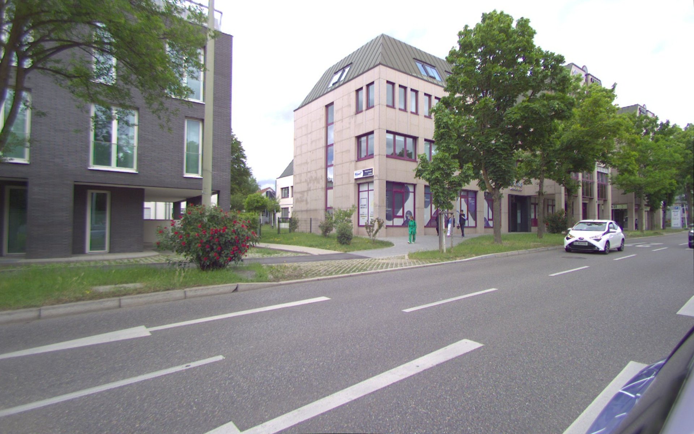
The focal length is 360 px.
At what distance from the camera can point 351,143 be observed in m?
26.0

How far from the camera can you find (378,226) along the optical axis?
19778 millimetres

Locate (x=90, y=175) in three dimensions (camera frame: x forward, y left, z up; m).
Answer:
(14.41, 10.11, 1.44)

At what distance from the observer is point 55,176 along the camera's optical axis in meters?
13.8

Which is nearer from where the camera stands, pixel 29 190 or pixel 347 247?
pixel 29 190

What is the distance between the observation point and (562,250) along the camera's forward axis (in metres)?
16.3

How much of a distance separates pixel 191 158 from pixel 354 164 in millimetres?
11883

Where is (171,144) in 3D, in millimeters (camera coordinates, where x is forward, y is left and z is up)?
(16192, 7722, 2950)

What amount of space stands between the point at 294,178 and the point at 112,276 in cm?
2622

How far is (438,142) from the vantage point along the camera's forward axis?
14988 millimetres

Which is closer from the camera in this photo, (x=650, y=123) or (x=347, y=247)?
(x=347, y=247)

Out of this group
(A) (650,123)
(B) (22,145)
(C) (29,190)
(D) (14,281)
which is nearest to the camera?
(D) (14,281)

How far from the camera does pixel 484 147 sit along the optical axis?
17424 mm

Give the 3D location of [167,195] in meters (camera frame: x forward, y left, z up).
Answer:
(21.48, 10.44, 1.00)

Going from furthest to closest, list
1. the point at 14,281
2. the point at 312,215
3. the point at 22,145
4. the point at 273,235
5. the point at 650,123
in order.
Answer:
the point at 650,123 > the point at 312,215 > the point at 273,235 > the point at 22,145 > the point at 14,281

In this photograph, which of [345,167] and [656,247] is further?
[345,167]

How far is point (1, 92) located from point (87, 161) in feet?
29.2

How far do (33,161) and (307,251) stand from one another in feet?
36.1

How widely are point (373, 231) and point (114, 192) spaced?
1274 centimetres

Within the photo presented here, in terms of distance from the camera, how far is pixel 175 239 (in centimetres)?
854

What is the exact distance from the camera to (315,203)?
30056 millimetres

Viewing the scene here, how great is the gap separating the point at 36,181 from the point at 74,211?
2077mm

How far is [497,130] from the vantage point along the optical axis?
674 inches
